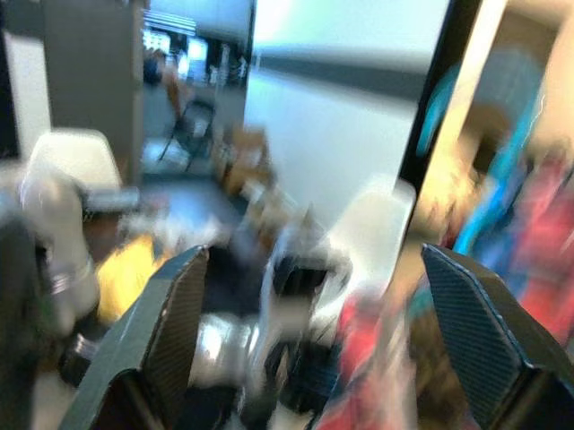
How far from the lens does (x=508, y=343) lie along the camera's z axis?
0.071 meters

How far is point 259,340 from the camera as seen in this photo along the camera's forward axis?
0.355m

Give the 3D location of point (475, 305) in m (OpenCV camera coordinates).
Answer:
(0.044, 0.022, 0.082)

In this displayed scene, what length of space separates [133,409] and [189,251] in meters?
0.048

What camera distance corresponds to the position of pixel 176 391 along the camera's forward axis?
0.079m

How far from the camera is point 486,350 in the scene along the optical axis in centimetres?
7.7

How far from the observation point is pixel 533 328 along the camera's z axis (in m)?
0.073

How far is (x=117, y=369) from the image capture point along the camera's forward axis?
66 millimetres

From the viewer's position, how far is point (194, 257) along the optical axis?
10.1cm

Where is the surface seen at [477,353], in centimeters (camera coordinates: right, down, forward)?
(4.4, 3.3, 8.0)

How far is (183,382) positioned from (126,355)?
0.021 metres

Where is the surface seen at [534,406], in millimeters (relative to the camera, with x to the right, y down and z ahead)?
(48, 37, 68)

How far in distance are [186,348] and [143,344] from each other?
0.72 inches

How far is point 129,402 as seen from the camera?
2.59 inches

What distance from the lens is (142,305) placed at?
80 millimetres
